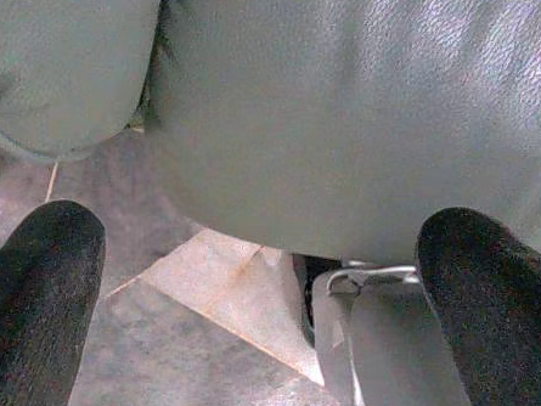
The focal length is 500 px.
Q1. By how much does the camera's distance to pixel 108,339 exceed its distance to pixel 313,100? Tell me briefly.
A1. 18.7 inches more distance.

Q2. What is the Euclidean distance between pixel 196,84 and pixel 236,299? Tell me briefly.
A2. About 19.5 inches, straight-line.

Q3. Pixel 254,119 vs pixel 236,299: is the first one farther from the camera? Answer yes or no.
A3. no

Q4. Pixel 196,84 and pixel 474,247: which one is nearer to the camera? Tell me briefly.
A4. Pixel 474,247, by the look of it.

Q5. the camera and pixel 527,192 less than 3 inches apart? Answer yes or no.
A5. no

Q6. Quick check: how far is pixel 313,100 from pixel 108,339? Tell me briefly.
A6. 22.4 inches or so.

